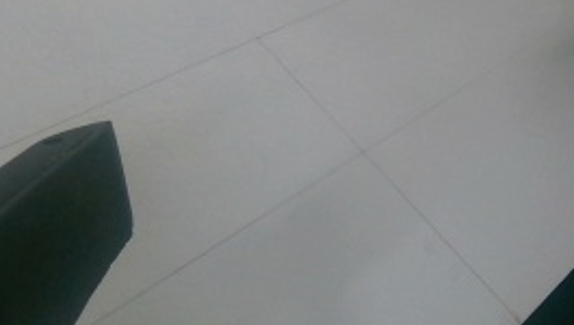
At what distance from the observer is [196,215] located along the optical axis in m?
0.21

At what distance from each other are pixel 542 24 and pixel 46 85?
0.30 meters

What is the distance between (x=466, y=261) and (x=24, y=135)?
21.2cm

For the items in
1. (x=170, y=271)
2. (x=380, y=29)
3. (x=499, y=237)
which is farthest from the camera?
(x=380, y=29)

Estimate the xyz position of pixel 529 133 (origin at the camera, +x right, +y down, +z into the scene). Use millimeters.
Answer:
(138, -17, 255)

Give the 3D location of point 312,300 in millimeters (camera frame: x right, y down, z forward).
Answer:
(11, 58, 196)

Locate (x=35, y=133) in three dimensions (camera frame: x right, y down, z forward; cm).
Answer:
(-11.5, -1.3, 22.8)

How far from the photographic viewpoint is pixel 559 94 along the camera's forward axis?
0.27m

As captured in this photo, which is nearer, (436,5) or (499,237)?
(499,237)

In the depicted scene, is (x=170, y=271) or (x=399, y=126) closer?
(x=170, y=271)

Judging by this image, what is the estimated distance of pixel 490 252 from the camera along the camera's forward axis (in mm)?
215

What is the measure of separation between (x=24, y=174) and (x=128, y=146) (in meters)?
0.16

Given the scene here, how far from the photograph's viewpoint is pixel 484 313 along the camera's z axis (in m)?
0.20

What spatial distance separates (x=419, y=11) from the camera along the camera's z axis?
0.30 m

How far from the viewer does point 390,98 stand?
25.9 centimetres

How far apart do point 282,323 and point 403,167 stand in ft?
0.32

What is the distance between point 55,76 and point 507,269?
0.24m

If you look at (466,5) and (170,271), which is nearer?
(170,271)

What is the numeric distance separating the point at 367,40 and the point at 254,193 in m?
0.12

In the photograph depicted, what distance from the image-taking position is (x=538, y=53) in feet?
0.95

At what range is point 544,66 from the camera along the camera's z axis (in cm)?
28.5

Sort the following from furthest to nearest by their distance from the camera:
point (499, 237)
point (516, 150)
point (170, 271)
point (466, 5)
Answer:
point (466, 5)
point (516, 150)
point (499, 237)
point (170, 271)

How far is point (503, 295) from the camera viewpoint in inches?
8.02
